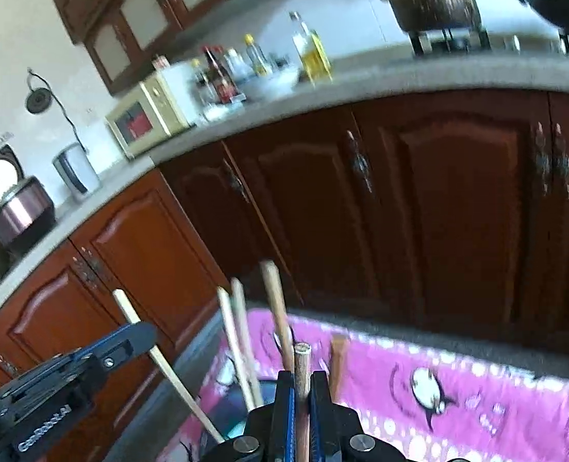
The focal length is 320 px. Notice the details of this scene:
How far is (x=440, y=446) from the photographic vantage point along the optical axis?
0.740 ft

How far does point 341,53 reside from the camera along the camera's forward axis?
105.7 centimetres

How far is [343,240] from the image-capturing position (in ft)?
2.850

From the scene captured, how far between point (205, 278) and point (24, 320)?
75.9 cm

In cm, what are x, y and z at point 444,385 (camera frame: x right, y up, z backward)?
(15.3, -13.9, -24.7)

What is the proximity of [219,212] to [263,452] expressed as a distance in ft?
3.490

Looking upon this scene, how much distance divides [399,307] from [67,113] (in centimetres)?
171.8

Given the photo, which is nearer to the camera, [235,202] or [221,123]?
[221,123]

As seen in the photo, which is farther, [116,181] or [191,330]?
[191,330]

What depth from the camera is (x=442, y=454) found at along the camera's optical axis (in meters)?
0.219

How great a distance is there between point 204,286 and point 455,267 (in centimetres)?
97.8

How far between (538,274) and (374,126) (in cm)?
49.5

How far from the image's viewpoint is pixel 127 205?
103.4 cm

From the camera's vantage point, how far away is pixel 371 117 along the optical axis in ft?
2.004

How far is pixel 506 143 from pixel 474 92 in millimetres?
110

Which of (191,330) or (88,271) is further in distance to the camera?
(191,330)

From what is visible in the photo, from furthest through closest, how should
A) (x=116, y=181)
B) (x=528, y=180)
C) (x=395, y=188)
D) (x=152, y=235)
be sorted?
(x=152, y=235)
(x=116, y=181)
(x=395, y=188)
(x=528, y=180)

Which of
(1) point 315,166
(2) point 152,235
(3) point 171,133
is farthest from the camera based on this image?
(3) point 171,133

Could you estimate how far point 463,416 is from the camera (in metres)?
0.224

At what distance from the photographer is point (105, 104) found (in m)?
1.422

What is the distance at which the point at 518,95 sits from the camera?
408 mm

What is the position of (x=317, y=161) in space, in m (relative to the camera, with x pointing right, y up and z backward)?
(0.078, 0.169, -0.756)

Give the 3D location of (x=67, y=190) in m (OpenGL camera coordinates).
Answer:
(-1.047, 0.256, -1.288)
